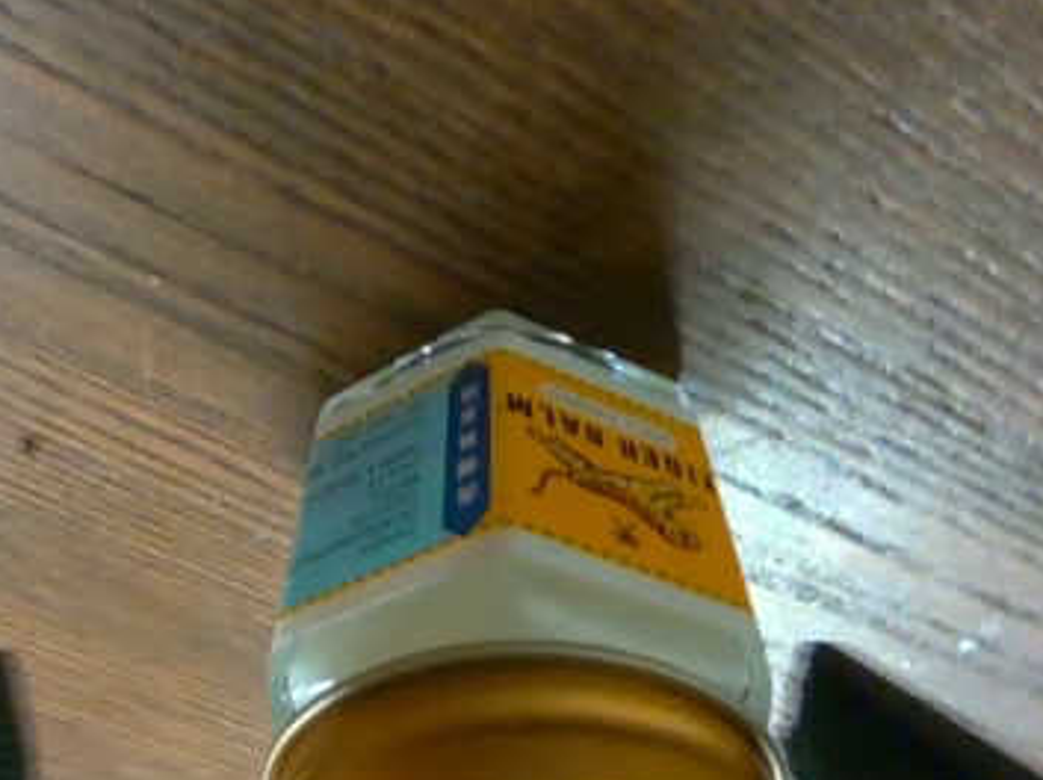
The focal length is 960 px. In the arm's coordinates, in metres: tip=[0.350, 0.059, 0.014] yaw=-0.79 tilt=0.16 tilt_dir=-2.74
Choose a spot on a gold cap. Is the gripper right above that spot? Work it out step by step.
Gold cap: at (527, 772)
Spot straight below the gripper: (423, 520)
Gap right in the image ≈ 0.009 m
Gap up in the image ≈ 0.026 m (as if seen from straight overhead; perspective puts the point's pixel below the landing spot)
Image right, in the arm's axes = (cos(yaw), sin(yaw)) = (cos(-0.79), sin(-0.79)) = (0.704, -0.710)
Image up, in the arm's axes = (-sin(yaw), cos(yaw)) = (0.710, 0.704)
Move = gap right × image right + gap up × image up = 0.009 × (0.704, -0.710) + 0.026 × (0.710, 0.704) = (0.025, 0.012) m
Target = tip + move = (0.350, 0.059) + (0.025, 0.012) = (0.375, 0.071) m
Length of the move = √(0.025² + 0.012²) = 0.028 m
Lined up (within 0.02 m)? 0.028 ≥ 0.02, so no
